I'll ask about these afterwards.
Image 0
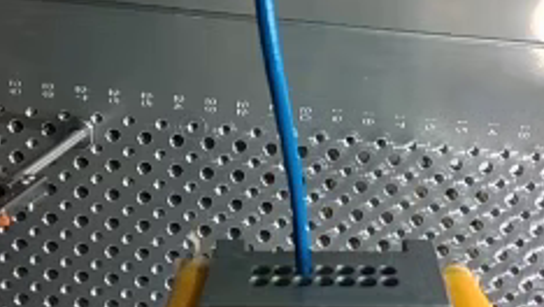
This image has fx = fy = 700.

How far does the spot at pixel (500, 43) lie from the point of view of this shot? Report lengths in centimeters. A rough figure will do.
43 centimetres

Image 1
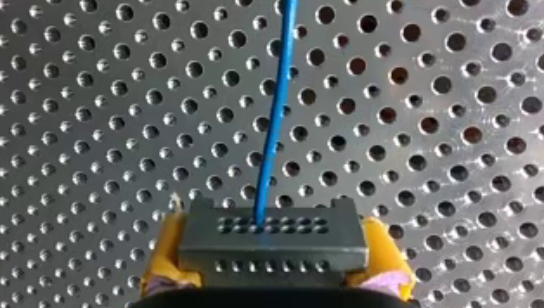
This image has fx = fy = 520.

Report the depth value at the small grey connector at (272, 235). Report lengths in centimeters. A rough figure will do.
12 centimetres

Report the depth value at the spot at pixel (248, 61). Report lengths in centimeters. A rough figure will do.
26 centimetres

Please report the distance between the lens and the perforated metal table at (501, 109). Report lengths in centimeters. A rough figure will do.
24 centimetres

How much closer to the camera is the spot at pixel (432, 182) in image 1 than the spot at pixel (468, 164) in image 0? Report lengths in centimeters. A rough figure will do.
18 centimetres

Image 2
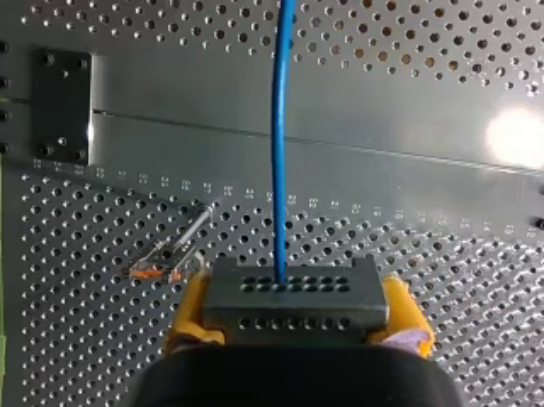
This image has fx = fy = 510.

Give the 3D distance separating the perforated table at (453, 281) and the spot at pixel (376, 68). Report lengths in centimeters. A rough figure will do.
21 centimetres

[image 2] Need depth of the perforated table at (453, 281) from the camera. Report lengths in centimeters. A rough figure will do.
48 centimetres

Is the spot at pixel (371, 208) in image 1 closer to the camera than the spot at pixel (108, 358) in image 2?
Yes

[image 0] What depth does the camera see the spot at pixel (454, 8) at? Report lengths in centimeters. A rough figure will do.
42 centimetres

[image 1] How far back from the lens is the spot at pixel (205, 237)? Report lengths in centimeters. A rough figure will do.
12 centimetres

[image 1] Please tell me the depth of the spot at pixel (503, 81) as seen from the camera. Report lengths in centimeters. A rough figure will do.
24 centimetres

